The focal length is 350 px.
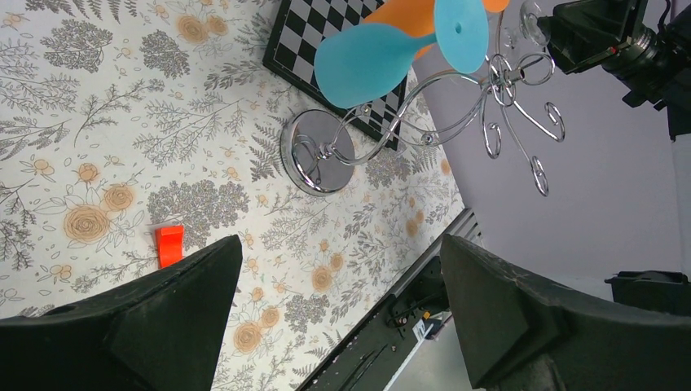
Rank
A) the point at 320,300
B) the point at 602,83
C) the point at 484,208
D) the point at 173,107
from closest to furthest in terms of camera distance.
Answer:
1. the point at 173,107
2. the point at 320,300
3. the point at 602,83
4. the point at 484,208

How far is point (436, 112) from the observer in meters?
0.867

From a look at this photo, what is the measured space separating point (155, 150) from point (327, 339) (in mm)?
373

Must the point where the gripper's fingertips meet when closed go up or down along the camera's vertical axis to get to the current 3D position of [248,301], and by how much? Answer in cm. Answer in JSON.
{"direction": "down", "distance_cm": 12.2}

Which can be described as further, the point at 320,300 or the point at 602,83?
the point at 602,83

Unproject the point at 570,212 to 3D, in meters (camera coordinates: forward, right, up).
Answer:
(0.782, 0.503, -0.029)

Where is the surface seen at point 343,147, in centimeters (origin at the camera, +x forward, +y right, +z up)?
(61.1, -0.7, 9.1)

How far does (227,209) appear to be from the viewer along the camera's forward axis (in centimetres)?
47.8

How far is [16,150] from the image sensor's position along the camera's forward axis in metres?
0.341

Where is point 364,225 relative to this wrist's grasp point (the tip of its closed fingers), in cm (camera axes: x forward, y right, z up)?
(50.3, 3.4, -3.0)

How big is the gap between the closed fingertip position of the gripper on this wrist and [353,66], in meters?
0.267

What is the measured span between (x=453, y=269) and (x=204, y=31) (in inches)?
19.91

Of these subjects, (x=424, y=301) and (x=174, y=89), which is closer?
(x=174, y=89)

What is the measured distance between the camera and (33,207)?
34.3 centimetres

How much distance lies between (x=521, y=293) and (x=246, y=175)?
464 millimetres

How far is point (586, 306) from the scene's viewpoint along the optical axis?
73 mm

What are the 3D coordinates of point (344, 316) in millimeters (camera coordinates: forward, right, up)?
(590, -5, -197)

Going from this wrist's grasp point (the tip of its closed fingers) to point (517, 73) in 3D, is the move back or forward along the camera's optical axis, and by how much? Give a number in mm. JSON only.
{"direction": "forward", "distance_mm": 207}

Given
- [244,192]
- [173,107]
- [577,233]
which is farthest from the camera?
[577,233]

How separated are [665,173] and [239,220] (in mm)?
762

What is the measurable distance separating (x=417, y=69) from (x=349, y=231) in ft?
1.535

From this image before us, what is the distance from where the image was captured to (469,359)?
4.57 inches

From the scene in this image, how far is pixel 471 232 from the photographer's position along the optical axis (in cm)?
91.7

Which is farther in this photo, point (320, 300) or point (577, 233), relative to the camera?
point (577, 233)

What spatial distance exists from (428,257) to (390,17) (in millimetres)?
505

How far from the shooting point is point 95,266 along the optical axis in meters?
0.369

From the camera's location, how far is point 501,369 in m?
0.092
